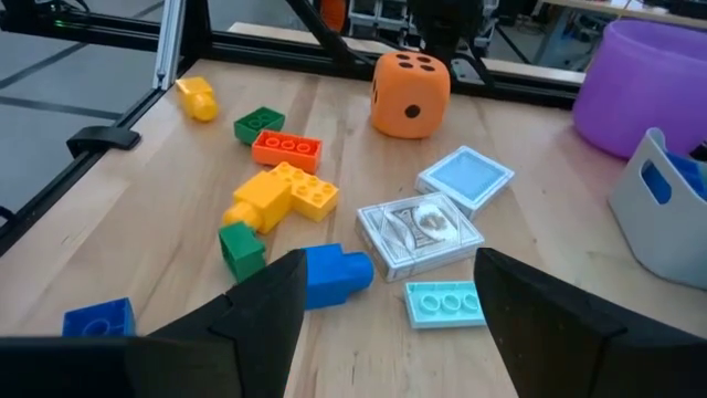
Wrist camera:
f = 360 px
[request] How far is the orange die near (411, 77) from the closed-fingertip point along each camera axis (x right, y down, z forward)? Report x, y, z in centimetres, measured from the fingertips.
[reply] 4.9, -15.0, 27.6
